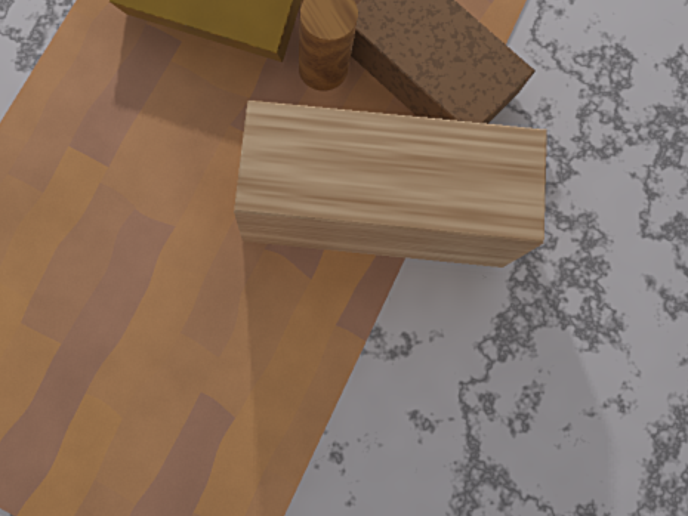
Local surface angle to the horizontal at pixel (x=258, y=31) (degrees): 18 deg
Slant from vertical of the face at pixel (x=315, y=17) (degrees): 90 deg
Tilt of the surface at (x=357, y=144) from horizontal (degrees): 0 deg
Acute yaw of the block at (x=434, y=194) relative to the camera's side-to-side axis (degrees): 5 deg
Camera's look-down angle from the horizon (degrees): 78 deg
